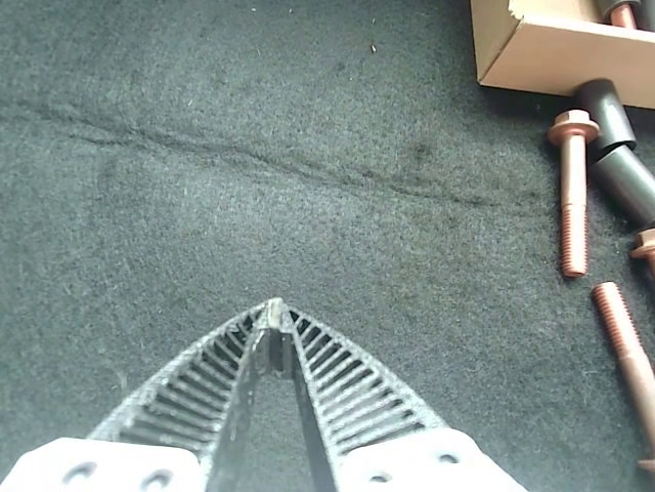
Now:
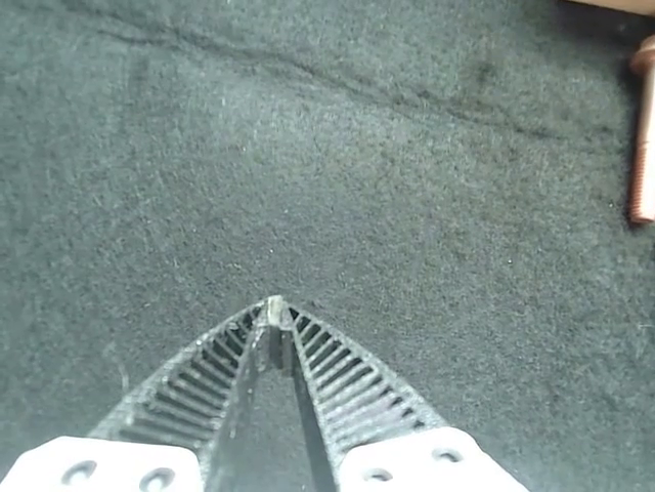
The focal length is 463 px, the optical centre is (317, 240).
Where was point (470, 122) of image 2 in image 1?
[411, 196]
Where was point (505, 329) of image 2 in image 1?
[459, 385]
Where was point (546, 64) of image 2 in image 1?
[474, 141]
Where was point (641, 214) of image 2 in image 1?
[572, 268]
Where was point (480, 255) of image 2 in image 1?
[430, 316]
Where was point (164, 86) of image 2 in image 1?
[130, 181]
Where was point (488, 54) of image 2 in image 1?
[423, 136]
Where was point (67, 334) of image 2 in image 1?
[37, 422]
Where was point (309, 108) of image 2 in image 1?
[264, 192]
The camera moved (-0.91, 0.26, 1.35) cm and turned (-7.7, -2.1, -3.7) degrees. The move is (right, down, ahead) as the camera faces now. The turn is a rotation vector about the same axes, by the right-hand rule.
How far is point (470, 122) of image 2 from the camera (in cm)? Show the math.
Same point in image 1: (411, 196)
Lens distortion: small
Without the rotation = (411, 196) rotated by (7.7, 2.1, 3.7) degrees = (436, 138)
Disparity in x = 436 − 470 = -34 px
Pixels from centre = 436 − 317 = 119 px
Depth = (focal length × move right − pixels from centre × move ahead) ÷ disparity = (463 × (-0.91) − 119 × 1.35) ÷ (-34) = (-421.33 − 160.65) ÷ (-34) = -581.98 ÷ (-34) = 17.1 cm
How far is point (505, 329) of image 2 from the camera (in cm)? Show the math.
Same point in image 1: (459, 385)
Lens distortion: small
Without the rotation = (459, 385) rotated by (7.7, 2.1, 3.7) degrees = (465, 329)
Disparity in x = 465 − 505 = -40 px
Pixels from centre = 465 − 317 = 148 px
Depth = (focal length × move right − pixels from centre × move ahead) ÷ disparity = (463 × (-0.91) − 148 × 1.35) ÷ (-40) = (-421.33 − 199.8) ÷ (-40) = -621.13 ÷ (-40) = 15.5 cm
